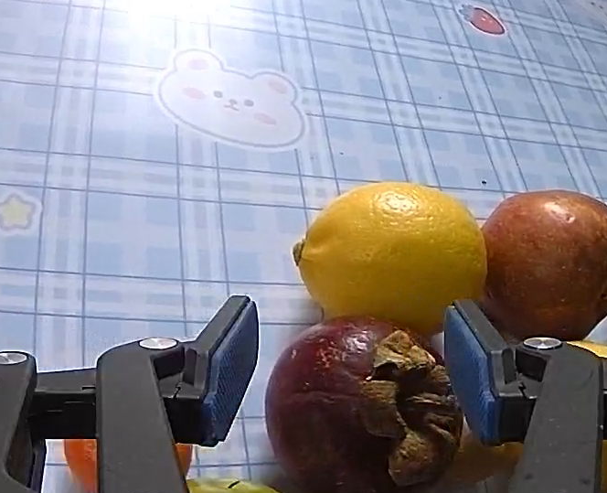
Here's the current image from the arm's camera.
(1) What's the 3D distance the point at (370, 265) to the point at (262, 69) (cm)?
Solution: about 14.0 cm
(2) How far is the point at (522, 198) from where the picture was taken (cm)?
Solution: about 24.3 cm
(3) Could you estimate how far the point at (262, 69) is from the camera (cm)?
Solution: about 31.2 cm
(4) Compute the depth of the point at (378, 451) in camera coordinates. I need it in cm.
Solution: about 15.1 cm
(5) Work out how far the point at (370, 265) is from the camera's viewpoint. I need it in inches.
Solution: about 8.3 in
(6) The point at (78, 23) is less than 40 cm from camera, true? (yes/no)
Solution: yes
